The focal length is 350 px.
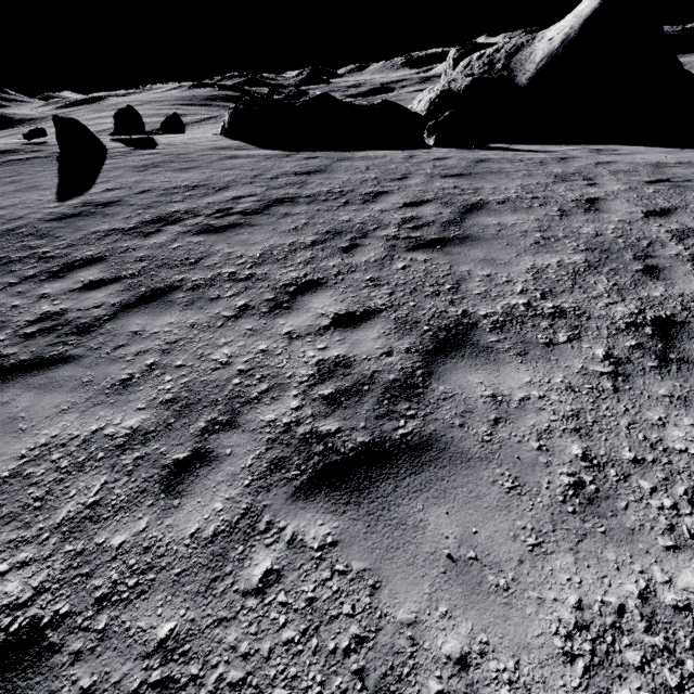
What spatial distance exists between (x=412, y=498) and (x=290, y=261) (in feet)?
13.4

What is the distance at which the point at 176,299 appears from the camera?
189 inches

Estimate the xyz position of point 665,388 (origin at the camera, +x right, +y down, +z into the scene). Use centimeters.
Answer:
(275, 36, 300)

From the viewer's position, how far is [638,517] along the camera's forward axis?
7.27ft

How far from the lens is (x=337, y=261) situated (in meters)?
5.33

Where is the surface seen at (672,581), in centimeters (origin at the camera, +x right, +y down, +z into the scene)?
(183, 132, 195)

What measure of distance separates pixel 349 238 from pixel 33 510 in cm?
519

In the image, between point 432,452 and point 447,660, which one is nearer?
point 447,660

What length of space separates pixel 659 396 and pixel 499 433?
1464 mm

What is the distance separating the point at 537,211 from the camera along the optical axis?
20.6 feet

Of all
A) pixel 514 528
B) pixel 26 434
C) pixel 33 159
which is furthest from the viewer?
pixel 33 159

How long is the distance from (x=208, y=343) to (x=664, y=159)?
12207mm

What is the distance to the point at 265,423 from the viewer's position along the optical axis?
304 centimetres

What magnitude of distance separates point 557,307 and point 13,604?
5.29m

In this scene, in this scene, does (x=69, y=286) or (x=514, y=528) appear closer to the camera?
(x=514, y=528)

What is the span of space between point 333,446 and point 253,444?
68cm

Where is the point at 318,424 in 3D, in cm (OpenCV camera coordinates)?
(-25, 67, 299)

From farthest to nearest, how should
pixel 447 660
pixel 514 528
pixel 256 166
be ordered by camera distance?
pixel 256 166 > pixel 514 528 > pixel 447 660

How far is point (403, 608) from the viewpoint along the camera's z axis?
6.40 ft

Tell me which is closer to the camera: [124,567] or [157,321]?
[124,567]

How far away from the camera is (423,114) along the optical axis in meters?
19.0

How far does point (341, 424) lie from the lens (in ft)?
9.74

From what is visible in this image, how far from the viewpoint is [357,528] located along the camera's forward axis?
2303mm
